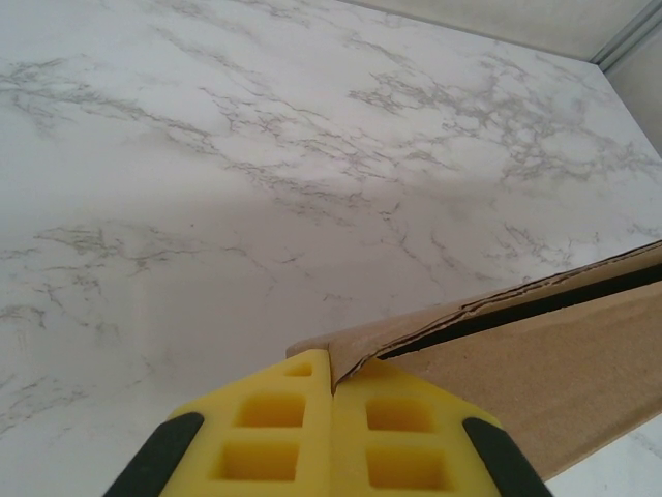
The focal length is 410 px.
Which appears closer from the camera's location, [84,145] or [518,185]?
[84,145]

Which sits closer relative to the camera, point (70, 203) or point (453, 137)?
point (70, 203)

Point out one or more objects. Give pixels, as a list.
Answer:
- box (538, 353)

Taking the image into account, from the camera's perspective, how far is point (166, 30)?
37.8 centimetres

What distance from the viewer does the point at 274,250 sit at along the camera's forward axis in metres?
0.31

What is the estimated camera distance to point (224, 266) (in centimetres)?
29.1

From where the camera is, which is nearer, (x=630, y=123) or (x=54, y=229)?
(x=54, y=229)

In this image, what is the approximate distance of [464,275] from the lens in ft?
1.22

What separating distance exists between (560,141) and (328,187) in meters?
0.38

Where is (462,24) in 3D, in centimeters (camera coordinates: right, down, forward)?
(20.7, -34.6, 62.4)

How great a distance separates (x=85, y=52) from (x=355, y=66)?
26.8cm

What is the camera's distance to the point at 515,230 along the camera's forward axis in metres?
0.43

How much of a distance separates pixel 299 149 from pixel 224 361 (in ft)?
0.65

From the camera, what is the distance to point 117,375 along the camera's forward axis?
23.5 centimetres

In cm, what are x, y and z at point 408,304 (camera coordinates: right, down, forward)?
(6.4, 4.8, 33.3)

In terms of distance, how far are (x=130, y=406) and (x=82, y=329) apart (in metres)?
0.05

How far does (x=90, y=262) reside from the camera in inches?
10.17

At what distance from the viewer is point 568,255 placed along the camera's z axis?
440 mm
